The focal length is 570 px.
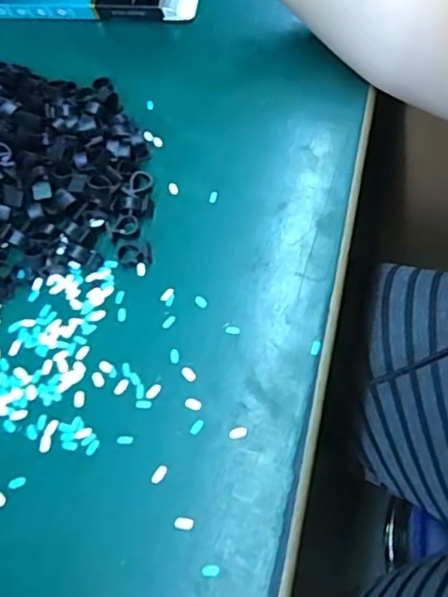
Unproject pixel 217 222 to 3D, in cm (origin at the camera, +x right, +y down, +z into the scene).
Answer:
(-0.2, -4.5, 32.3)

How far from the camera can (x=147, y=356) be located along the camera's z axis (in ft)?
0.991

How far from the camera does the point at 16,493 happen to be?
288mm

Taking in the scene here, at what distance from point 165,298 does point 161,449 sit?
0.074 metres

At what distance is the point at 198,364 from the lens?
0.297 metres

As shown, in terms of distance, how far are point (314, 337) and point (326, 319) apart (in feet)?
0.037

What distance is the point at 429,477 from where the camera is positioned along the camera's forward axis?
0.491 m

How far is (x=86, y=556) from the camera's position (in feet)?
0.912

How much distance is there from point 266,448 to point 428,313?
263 mm

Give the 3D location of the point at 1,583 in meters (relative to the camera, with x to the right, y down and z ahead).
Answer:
(-0.092, 0.117, 0.279)

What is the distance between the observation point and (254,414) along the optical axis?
285 mm

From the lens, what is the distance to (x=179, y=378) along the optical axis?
0.969 ft

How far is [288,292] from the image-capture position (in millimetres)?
302

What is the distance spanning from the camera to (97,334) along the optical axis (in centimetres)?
30.9

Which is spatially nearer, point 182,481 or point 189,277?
point 182,481

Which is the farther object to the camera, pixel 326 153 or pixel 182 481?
pixel 326 153

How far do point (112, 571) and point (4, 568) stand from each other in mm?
47

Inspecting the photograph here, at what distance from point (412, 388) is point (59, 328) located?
304 millimetres

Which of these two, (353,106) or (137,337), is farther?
(353,106)

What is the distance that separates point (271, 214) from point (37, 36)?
0.731 feet

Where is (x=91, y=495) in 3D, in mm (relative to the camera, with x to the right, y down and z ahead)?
(-57, 85, 285)
